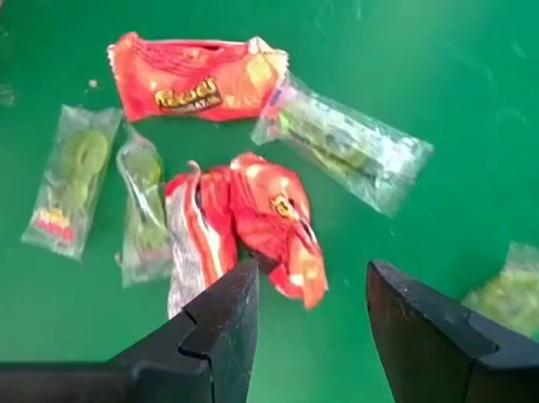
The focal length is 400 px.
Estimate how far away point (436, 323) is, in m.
0.070
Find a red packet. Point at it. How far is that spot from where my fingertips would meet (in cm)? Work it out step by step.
Where the fingertips would meet: at (322, 282), depth ≈ 10.9 cm
Red packet: at (205, 79), depth ≈ 17.9 cm
Ahead = object depth - fingertip depth = 17.9 - 10.9 = 7.0 cm
Right of the fingertips ≈ -4.6 cm
Down from the fingertips ≈ -8.0 cm
Distance = sqrt(ahead^2 + right^2 + down^2) = sqrt(7.0^2 + (-4.6)^2 + (-8.0)^2) = 11.6 cm
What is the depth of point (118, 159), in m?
0.188
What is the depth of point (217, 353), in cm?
6.2
